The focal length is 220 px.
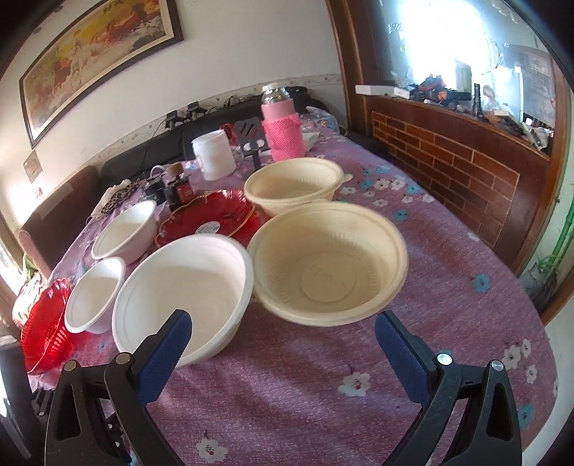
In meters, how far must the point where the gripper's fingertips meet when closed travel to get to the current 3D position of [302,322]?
0.025

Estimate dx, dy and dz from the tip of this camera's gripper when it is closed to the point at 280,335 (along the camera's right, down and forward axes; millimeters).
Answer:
(-4, 41, 55)

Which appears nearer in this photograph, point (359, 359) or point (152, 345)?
point (152, 345)

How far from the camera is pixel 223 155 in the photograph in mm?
464

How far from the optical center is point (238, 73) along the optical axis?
1282 millimetres

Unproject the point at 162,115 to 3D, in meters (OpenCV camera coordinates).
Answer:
(-0.962, -1.055, 1.330)

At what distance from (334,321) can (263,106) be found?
17.31 inches

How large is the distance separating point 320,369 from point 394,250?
12.1cm

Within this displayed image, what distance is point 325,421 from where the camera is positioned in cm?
12.1

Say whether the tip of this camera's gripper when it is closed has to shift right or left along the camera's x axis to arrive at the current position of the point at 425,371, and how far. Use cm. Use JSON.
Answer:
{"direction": "right", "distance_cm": 4.8}

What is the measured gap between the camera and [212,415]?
13.3 cm

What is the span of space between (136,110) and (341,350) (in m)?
2.028

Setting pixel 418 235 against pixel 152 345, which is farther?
pixel 418 235

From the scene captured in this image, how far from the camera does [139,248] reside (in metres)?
0.294

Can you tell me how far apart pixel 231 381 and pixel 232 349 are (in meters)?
0.031

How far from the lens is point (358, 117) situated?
4.402ft

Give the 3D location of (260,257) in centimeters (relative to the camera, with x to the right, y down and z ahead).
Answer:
(-2.1, 1.0, 21.2)

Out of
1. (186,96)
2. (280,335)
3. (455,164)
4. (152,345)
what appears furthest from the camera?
(186,96)

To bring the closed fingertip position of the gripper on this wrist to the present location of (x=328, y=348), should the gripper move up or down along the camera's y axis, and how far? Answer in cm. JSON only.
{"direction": "down", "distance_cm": 4.8}

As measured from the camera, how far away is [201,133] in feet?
4.271

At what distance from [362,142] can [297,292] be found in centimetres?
117.2

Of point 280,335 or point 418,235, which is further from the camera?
point 418,235

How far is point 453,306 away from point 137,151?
187.4cm

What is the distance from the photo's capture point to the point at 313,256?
0.802ft

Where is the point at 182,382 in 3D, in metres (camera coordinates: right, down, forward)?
(-0.092, 0.124, 0.158)

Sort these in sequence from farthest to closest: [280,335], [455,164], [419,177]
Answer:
1. [419,177]
2. [455,164]
3. [280,335]

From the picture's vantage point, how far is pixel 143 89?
3.743 feet
